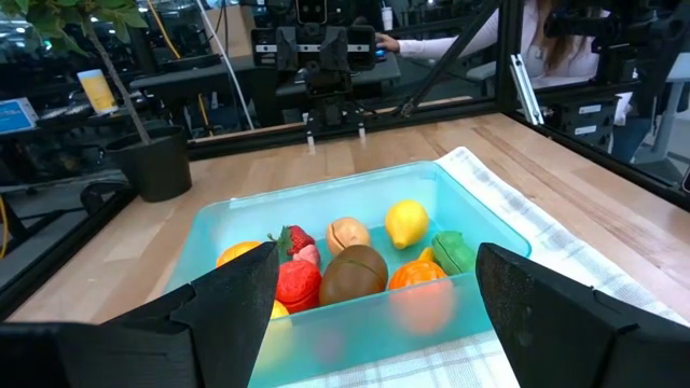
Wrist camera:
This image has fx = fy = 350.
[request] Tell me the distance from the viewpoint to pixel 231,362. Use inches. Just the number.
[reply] 2.9
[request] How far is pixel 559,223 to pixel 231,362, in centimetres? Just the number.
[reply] 36.1
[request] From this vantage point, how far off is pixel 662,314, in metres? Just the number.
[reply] 0.241
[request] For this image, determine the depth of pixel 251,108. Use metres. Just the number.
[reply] 1.051
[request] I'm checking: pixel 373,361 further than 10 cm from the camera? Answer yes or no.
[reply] Yes.
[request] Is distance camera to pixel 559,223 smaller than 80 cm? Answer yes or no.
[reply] Yes.
